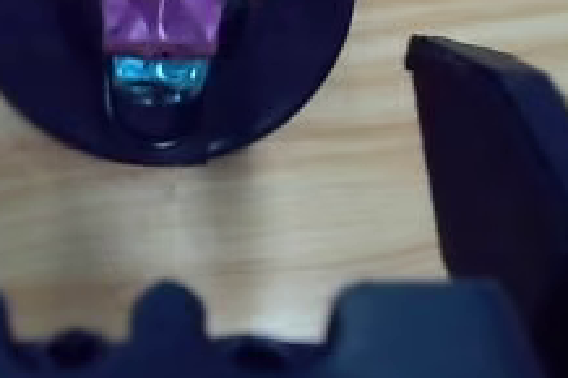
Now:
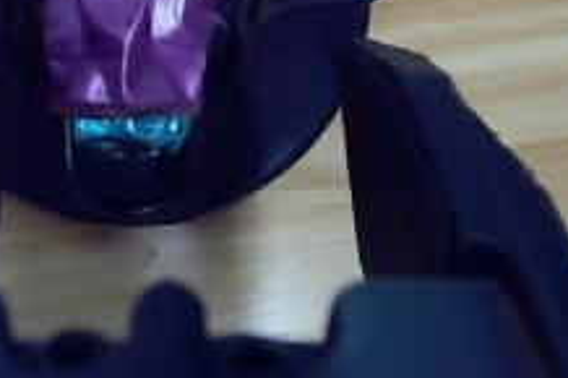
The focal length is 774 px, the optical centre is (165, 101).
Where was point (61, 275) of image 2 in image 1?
[95, 207]
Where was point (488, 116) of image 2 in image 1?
hidden
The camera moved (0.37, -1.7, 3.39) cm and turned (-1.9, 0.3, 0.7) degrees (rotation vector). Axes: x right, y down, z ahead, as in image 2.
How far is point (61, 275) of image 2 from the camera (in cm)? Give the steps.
Match in image 1: (95, 207)
Lens distortion: small
With the camera's turn undone = (95, 207) rotated by (1.9, -0.3, -0.7) degrees = (92, 182)
Parallax in y = 182 - 275 = -93 px
Pixels from centre = 182 - 101 = 81 px
Depth = (focal length × move down - pixels from centre × move ahead) / parallax = (774 × (-1.7) - 81 × 3.39) / (-93) = (-1315.8 - 274.59) / (-93) = -1590.39 / (-93) = 17.1 cm
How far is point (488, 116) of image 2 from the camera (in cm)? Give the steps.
Match in image 1: hidden, so can't triangulate
Depth ≈ 18.4 cm
